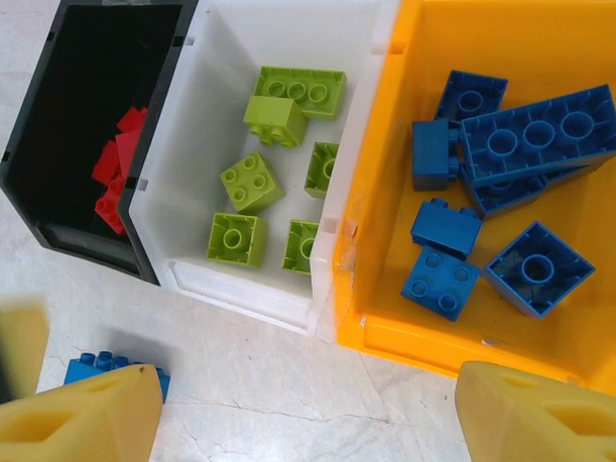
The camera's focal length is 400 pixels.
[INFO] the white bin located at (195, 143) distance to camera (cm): 24.5
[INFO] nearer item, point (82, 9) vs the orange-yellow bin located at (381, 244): orange-yellow bin located at (381, 244)
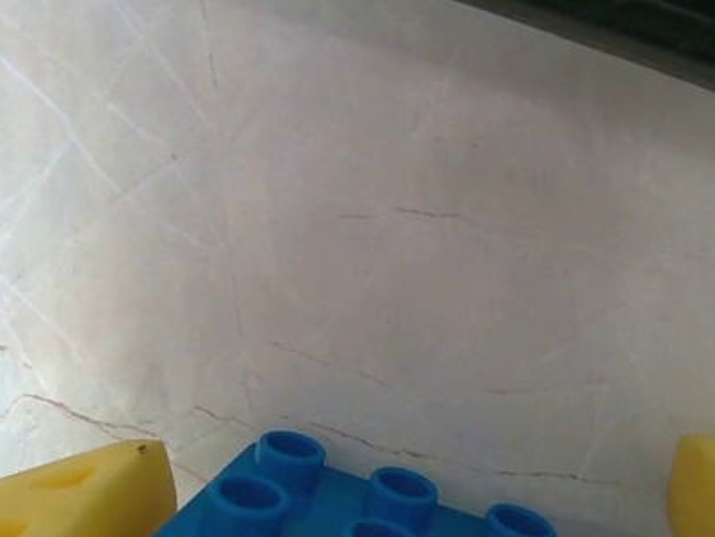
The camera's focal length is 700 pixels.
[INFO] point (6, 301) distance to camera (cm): 11.4
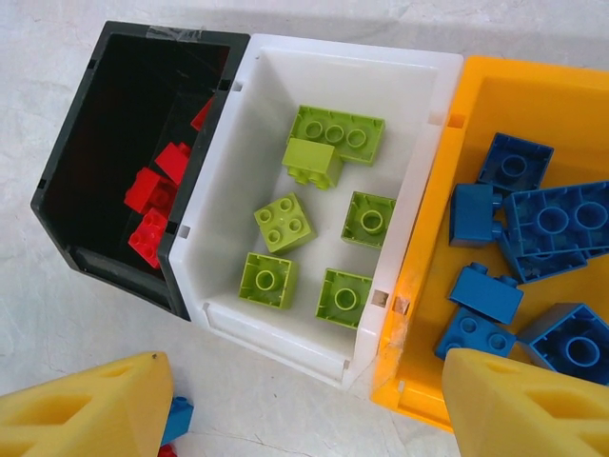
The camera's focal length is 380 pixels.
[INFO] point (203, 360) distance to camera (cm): 27.4
